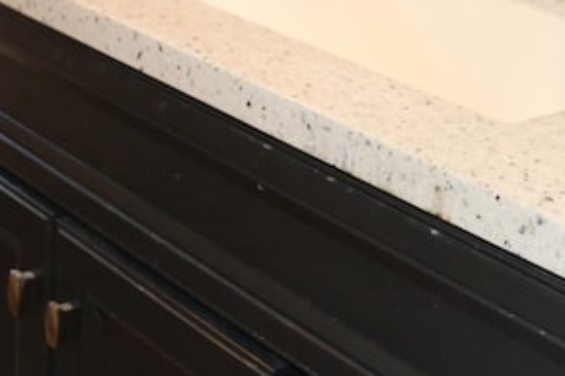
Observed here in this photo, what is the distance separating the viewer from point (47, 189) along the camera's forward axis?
112 cm

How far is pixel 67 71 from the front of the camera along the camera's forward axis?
1047mm

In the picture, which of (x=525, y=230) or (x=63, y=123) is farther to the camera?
(x=63, y=123)

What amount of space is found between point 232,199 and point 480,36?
43 centimetres

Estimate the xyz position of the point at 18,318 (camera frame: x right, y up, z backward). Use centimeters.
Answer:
(-26, -13, -119)

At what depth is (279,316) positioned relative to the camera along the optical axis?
90cm

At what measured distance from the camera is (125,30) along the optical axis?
954mm

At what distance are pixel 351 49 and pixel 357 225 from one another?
1.73ft

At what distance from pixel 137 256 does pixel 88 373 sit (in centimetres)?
16

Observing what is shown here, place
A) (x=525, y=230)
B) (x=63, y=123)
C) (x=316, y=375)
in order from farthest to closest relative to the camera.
(x=63, y=123) > (x=316, y=375) > (x=525, y=230)

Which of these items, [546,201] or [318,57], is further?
[318,57]

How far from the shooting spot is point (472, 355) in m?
0.76

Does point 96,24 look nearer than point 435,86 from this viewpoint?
Yes

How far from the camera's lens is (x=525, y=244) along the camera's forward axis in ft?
2.32

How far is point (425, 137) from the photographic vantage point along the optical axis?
79cm

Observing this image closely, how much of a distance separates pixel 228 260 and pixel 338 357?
0.43ft

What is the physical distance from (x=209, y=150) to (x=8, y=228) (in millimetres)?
347

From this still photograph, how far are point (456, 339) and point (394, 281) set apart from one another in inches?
2.3

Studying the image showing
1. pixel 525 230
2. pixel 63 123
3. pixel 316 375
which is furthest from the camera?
pixel 63 123

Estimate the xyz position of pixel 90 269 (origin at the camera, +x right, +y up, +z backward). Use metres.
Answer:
(-0.17, -0.07, -1.08)

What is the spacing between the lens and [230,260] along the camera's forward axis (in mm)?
934

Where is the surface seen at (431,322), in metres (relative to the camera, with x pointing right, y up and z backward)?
(0.10, -0.09, -0.78)

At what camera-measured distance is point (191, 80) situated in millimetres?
905
